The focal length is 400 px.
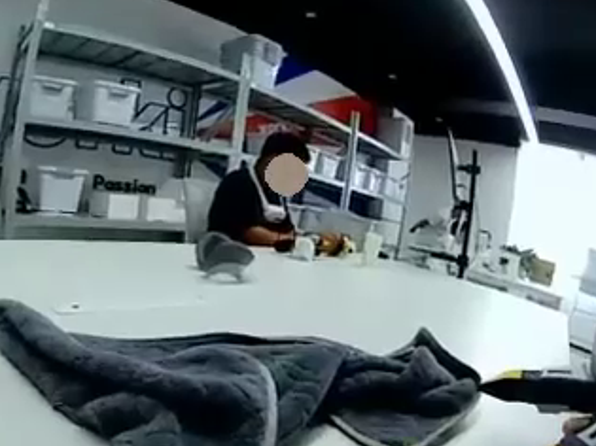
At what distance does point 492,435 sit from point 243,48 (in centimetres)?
311.7

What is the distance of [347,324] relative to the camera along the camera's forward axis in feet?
2.186

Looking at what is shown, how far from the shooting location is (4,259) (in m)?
0.653

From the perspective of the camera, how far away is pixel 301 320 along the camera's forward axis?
63.8 cm

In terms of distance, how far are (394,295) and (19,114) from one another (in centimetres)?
188.8

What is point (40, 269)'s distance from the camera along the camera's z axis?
63.1 centimetres

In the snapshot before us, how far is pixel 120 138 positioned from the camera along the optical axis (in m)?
2.692

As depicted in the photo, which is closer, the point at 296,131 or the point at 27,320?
the point at 27,320

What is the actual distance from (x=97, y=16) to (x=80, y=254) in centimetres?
243.5

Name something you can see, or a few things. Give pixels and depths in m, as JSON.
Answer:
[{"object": "grey towel", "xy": [207, 394], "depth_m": 0.219}]

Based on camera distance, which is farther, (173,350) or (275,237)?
(275,237)

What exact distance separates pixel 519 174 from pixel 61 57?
6.026 meters

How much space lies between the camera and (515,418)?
391 millimetres

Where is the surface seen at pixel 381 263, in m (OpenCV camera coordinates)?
(0.377, 0.170, 1.761)

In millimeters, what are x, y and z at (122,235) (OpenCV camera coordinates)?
(-1258, 68, 2675)

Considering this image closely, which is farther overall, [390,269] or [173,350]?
[390,269]

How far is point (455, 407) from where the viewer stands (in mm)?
359

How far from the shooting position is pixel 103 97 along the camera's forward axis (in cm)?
191.1
